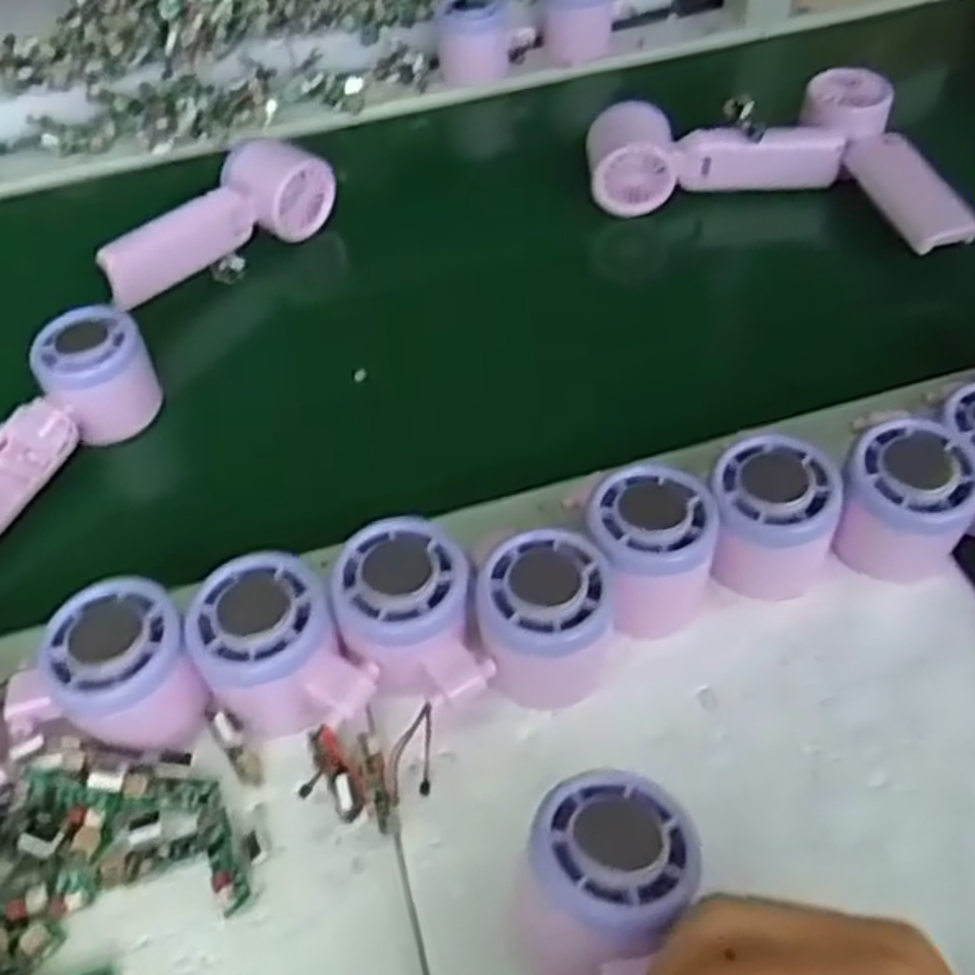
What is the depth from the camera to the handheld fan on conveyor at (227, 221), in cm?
64.9
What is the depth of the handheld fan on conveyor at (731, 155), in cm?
68.6
